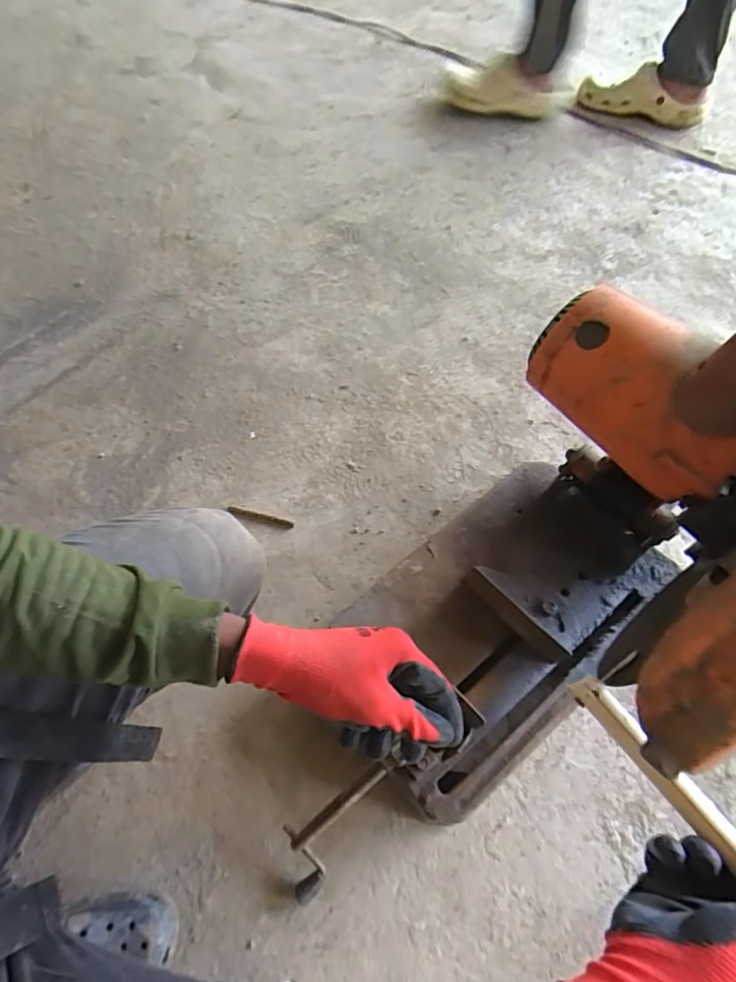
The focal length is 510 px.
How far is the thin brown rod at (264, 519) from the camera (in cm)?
78.8
